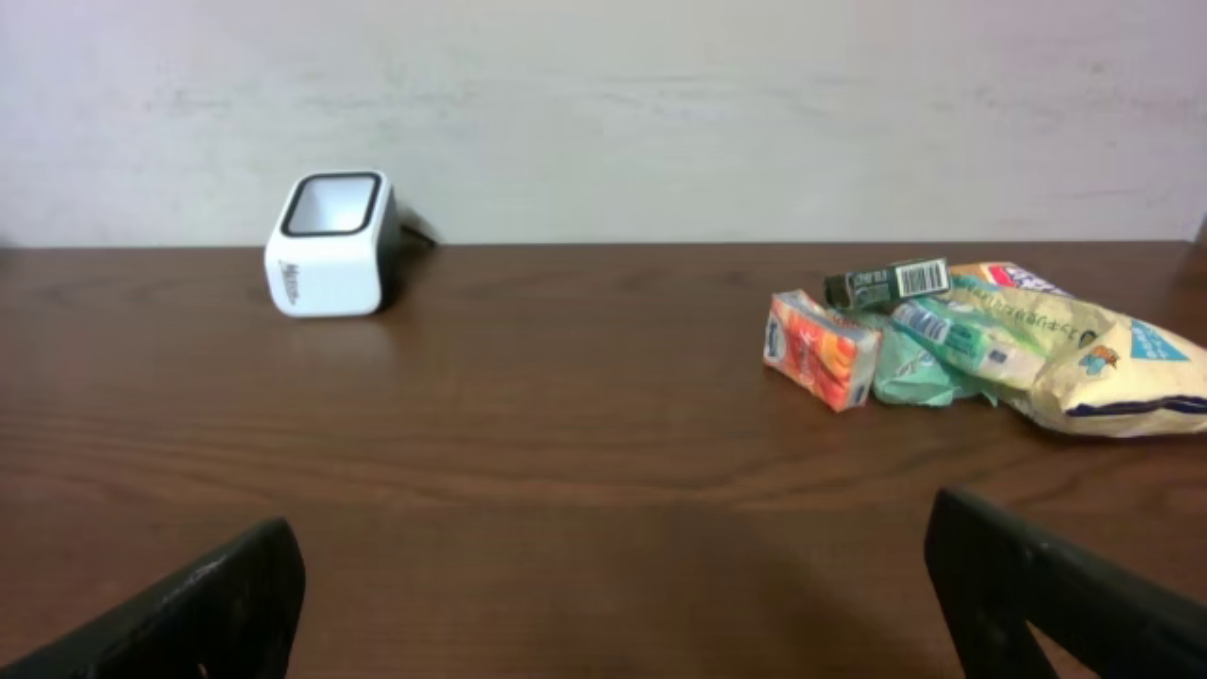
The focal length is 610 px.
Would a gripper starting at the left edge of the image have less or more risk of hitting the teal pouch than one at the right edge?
less

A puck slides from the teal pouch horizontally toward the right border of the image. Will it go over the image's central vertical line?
no

